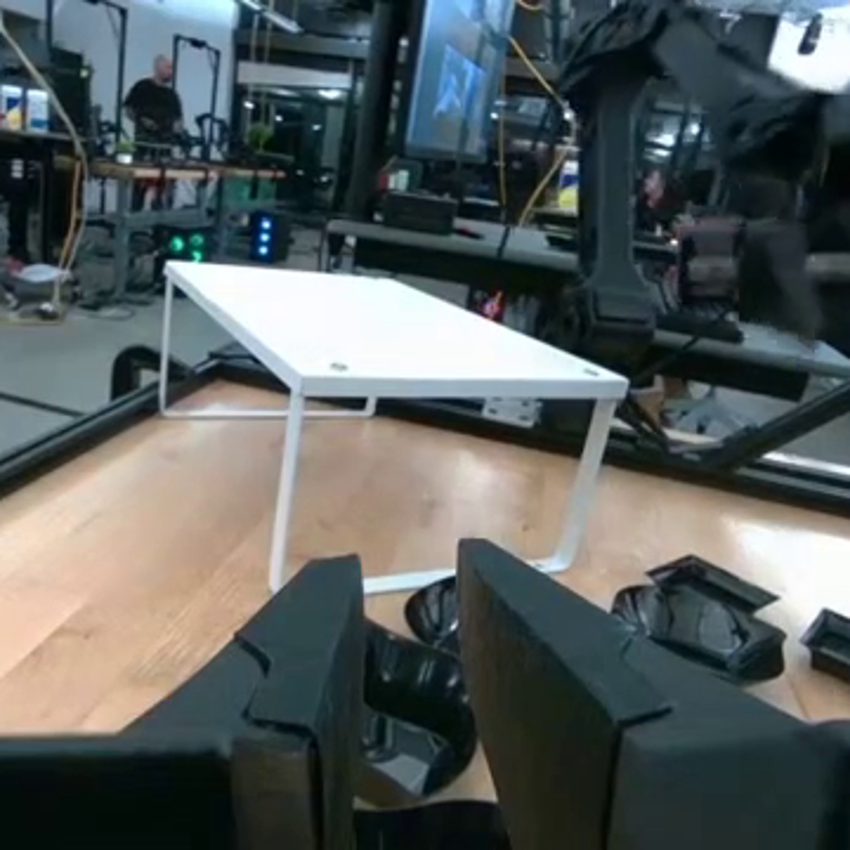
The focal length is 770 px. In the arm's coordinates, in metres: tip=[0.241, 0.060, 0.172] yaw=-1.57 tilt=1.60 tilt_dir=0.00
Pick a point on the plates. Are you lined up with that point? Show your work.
Plates: pixel (702, 619)
Where the gripper would land, going straight down: below the image
Offset right in the image ≈ 0.222 m
Offset up in the image ≈ 0.277 m
Image right, in the arm's axes = (cos(yaw), sin(yaw)) = (cos(-1.57), sin(-1.57)) = (0.001, -1.000)
Image up, in the arm's axes = (-sin(yaw), cos(yaw)) = (1.000, 0.001)
Move = offset right × image right + offset up × image up = 0.222 × (0.001, -1.000) + 0.277 × (1.000, 0.001) = (0.277, -0.222) m
New position = tip + move = (0.241, 0.060) + (0.277, -0.222) = (0.518, -0.162) m
Distance to move = √(0.277² + (-0.222)²) = 0.355 m
Lined up (within 0.02 m)? 0.355 ≥ 0.02, so no
